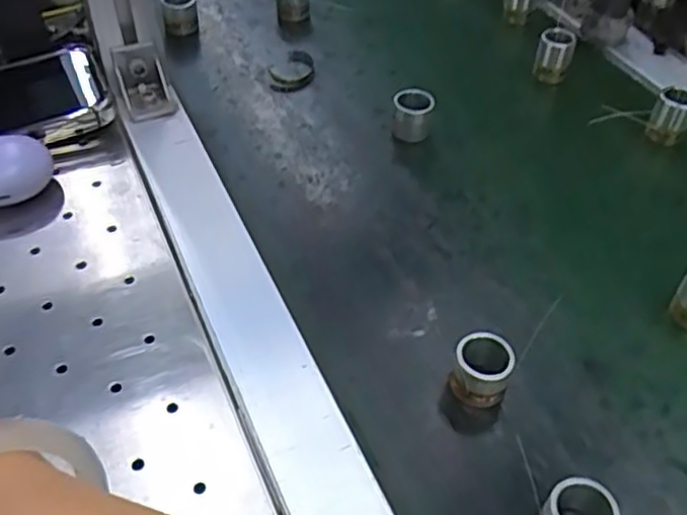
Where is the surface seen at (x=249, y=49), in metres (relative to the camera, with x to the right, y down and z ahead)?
(-0.065, -0.145, 0.488)

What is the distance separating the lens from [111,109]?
1.343 ft

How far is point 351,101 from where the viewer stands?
1.495ft

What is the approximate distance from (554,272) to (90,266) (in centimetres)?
23.8

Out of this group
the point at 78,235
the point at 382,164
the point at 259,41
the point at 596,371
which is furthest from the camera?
the point at 259,41

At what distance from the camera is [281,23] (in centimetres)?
51.4

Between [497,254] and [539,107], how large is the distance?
0.519ft

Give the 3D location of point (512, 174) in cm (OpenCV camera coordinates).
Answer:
(10.0, -4.9, 41.5)

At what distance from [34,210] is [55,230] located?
0.02 metres

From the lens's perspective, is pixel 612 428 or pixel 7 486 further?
pixel 612 428

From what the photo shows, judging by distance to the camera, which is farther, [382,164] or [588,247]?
[382,164]

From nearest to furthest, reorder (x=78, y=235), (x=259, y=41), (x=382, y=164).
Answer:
1. (x=78, y=235)
2. (x=382, y=164)
3. (x=259, y=41)

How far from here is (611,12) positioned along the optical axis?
1.608 ft

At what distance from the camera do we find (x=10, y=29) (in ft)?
1.47

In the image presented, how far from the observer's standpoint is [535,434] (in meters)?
0.30

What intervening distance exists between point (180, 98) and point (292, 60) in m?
0.09

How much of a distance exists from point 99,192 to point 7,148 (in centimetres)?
5.2

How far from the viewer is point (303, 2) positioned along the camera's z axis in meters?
0.51

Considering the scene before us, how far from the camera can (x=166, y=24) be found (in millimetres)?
485

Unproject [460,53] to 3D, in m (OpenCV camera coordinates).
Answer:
(0.087, -0.151, 0.521)

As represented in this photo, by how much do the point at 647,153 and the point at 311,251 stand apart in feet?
0.75

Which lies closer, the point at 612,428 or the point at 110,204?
the point at 612,428

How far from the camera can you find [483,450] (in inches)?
11.72
